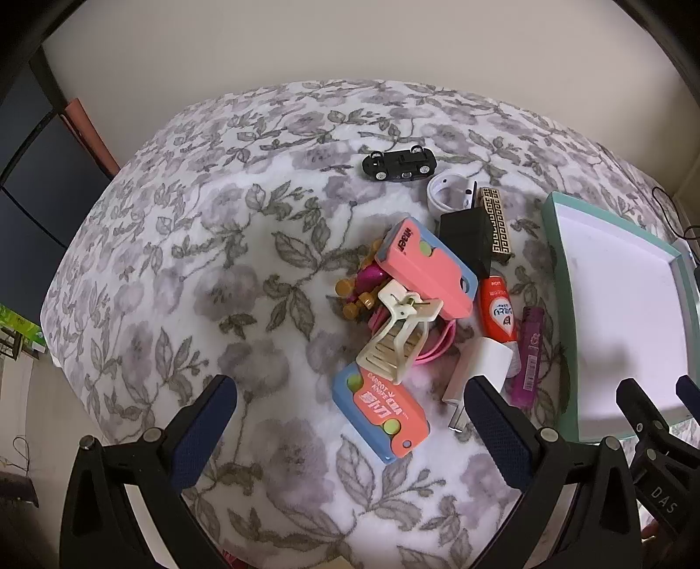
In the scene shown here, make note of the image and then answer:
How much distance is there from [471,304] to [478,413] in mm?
84

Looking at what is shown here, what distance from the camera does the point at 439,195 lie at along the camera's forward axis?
9.43 inches

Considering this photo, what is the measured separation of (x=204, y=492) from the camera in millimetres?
154

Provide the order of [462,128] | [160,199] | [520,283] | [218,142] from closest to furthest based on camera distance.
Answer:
[520,283] < [462,128] < [160,199] < [218,142]

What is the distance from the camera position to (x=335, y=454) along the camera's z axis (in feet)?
0.533

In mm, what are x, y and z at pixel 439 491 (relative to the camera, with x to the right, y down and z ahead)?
(62, 129, 141)

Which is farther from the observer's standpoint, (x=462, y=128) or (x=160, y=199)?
(x=160, y=199)

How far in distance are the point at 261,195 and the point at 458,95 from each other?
0.375 m

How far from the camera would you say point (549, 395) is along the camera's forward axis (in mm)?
155

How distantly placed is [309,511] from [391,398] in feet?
0.341

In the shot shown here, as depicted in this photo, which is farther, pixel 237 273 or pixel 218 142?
pixel 218 142

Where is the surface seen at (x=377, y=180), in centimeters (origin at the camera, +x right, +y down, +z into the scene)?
(2.9, -12.4, 25.8)

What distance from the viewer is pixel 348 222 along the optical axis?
0.785 ft

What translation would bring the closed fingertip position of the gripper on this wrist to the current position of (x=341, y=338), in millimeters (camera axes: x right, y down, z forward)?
(-5, -7, 66)

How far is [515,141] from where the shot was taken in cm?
27.0

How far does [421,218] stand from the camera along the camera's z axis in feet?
0.761

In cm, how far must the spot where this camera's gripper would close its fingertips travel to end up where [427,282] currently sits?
6.7

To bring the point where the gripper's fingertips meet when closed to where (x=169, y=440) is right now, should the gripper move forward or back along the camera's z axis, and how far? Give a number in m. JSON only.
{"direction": "back", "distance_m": 0.071}

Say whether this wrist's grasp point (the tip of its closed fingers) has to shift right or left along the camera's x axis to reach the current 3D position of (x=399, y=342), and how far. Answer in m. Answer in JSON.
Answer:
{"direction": "right", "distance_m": 0.028}

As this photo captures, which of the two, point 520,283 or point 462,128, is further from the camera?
point 462,128

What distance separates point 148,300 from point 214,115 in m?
0.440

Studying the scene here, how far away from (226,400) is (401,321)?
10.0 centimetres

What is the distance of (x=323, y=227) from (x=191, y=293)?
0.144 meters

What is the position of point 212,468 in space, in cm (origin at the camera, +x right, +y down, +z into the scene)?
(-10.8, 13.3, 16.3)

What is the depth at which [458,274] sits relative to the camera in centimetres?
16.0

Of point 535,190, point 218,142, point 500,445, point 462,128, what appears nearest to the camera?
point 500,445

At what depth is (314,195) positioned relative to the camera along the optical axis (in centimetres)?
25.9
